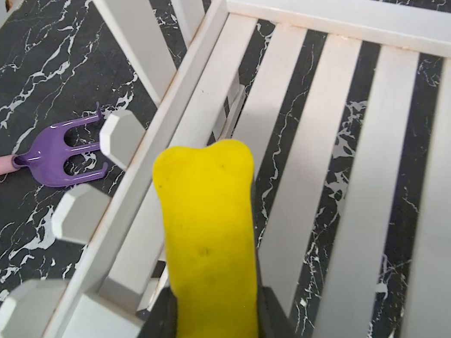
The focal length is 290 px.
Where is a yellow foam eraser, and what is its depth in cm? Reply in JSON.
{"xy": [218, 254], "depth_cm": 8.5}
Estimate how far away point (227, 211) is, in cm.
8.8
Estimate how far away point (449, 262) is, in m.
0.121
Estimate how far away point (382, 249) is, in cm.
12.7
